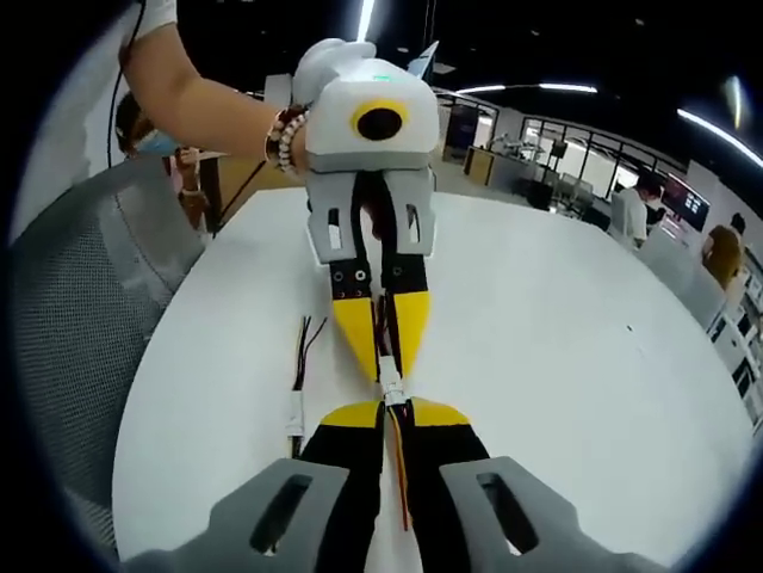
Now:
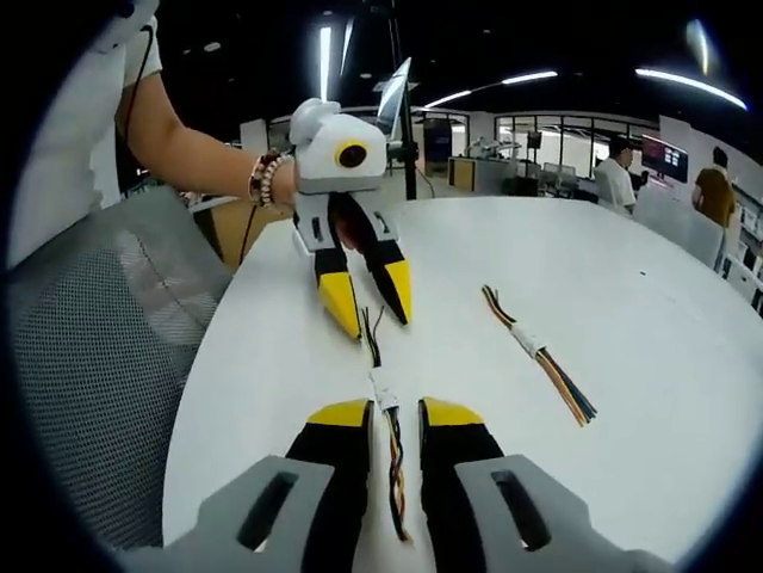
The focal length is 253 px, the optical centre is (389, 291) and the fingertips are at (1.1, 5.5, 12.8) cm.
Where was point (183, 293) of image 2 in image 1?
[157, 260]
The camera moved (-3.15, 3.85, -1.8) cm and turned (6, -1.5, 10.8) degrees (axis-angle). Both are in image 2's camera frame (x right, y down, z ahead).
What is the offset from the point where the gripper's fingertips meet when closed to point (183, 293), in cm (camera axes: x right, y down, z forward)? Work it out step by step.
In image 1: (157, 260)
Lens distortion: too large to triangulate
Depth by eye ≈ 21.0 cm
Right of the camera ≈ -22.9 cm
Down from the camera ≈ 0.2 cm
From the fingertips = (right, down, depth) - fingertips = (-22.9, 0.2, 21.0) - (1.1, 5.5, 12.8) = (-24.0, -5.3, 8.2) cm
Between the fingers? no
